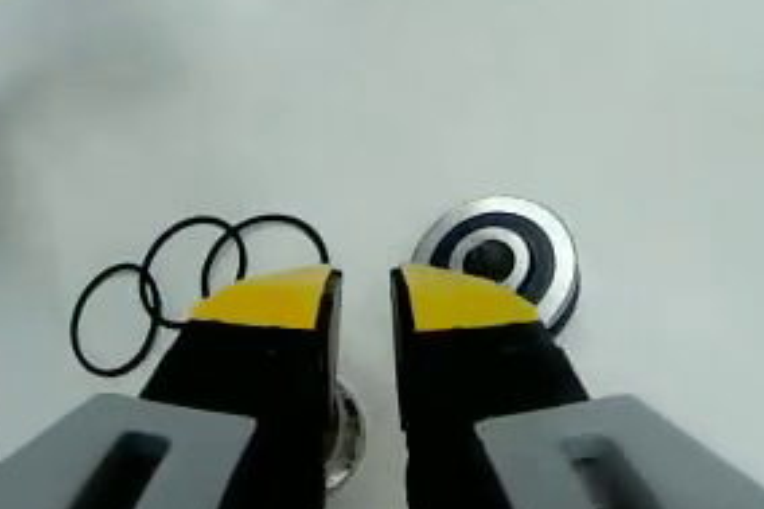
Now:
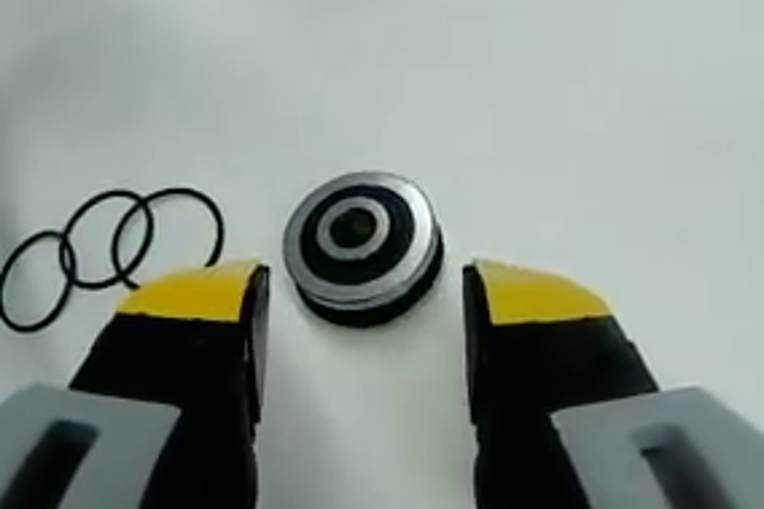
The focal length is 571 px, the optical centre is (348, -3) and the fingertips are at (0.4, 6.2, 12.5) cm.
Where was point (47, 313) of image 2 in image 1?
[131, 356]
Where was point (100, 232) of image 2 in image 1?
[186, 265]
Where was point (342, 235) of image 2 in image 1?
[478, 268]
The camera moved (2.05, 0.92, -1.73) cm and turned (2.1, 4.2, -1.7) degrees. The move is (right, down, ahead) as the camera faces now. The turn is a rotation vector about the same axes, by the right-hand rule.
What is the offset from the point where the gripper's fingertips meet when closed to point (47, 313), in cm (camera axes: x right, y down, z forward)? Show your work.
In image 1: (131, 356)
Lens distortion: large, but it has little effect on this depth
With the camera's turn undone = (131, 356) rotated by (-2.1, -4.2, 1.7) degrees = (64, 391)
Parallax in y = 391 - 313 = 78 px
Pixels from centre = 391 - (-3) = 394 px
Depth = (focal length × move down - pixels from centre × move ahead) / parallax = (571 × 0.92 - 394 × (-1.73)) / 78 = (525.32 - (-681.62)) / 78 = 1206.94 / 78 = 15.5 cm
Right of the camera ≈ -10.4 cm
Down from the camera ≈ 10.9 cm
From the fingertips = (right, down, depth) - fingertips = (-10.4, 10.9, 15.5) - (0.4, 6.2, 12.5) = (-10.8, 4.7, 3.0) cm
Between the fingers? no
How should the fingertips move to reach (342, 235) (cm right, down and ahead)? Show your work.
In image 1: (478, 268)
Lens distortion: too large to triangulate
Estimated depth ≈ 13.8 cm
Right of the camera ≈ -0.2 cm
Down from the camera ≈ 6.1 cm
From the fingertips = (right, down, depth) - fingertips = (-0.2, 6.1, 13.8) - (0.4, 6.2, 12.5) = (-0.6, -0.1, 1.3) cm
Between the fingers? maybe
